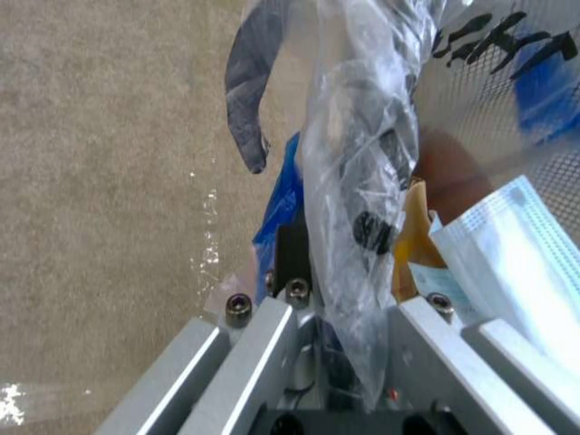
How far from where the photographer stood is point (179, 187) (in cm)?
50.4

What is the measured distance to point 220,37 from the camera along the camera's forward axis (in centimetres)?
67.3

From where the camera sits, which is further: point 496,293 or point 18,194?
point 18,194

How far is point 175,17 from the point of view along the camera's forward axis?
0.645 m

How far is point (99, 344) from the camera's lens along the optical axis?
1.258 ft

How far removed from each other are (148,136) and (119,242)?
15.7 cm

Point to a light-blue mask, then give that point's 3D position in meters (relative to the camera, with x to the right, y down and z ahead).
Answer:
(514, 254), at (0.111, 0.014, 0.144)

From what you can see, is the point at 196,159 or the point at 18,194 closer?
the point at 18,194

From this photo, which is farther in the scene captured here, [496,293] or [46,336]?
[46,336]

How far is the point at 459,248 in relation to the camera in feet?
0.512

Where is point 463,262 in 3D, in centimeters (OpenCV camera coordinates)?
(9.2, 1.8, 15.4)

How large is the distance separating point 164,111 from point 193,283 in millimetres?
258

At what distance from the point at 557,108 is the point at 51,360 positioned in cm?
51.3

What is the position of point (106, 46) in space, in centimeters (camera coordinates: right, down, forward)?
(-34.6, -24.4, 55.4)

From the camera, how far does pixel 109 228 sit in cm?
43.9

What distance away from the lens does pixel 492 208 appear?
154 millimetres

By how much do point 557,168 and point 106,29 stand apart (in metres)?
0.695

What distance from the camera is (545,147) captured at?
6.61 inches
